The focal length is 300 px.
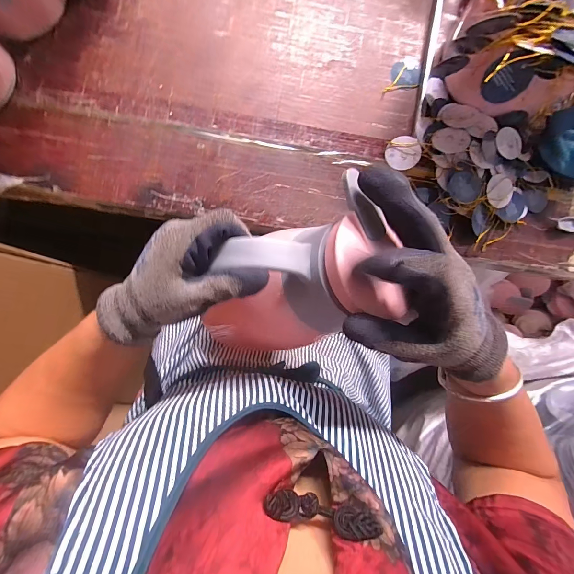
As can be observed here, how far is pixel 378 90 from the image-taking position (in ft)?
1.591

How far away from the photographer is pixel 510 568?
0.655 ft

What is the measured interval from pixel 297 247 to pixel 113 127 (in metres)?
0.400

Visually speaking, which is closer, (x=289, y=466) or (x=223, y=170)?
(x=289, y=466)

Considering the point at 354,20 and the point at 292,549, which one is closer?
the point at 292,549

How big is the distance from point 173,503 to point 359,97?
56.1cm

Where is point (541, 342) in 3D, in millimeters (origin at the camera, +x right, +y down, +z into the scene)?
(518, 113, 608)

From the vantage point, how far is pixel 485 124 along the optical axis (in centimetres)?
46.3

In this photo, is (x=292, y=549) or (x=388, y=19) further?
(x=388, y=19)

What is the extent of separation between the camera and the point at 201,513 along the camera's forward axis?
16.6 cm

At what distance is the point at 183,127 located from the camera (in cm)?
45.4

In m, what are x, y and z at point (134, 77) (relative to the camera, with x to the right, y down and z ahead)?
(-0.231, -0.317, 0.450)

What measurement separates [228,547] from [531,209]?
61.3cm

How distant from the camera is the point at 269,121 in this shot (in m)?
0.464

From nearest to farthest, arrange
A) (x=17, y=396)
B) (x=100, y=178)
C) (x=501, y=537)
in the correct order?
(x=501, y=537) → (x=17, y=396) → (x=100, y=178)

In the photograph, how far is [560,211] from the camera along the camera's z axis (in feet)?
1.642

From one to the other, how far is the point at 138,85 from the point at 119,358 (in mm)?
419

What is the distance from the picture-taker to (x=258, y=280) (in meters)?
0.208

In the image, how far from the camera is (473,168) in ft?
1.515

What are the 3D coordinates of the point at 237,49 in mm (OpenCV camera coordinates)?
(-78, -371, 466)

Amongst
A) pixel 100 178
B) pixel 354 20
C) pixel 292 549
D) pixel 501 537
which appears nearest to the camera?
pixel 292 549

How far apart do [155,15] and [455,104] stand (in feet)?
1.598

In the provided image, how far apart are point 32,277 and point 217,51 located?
443 millimetres
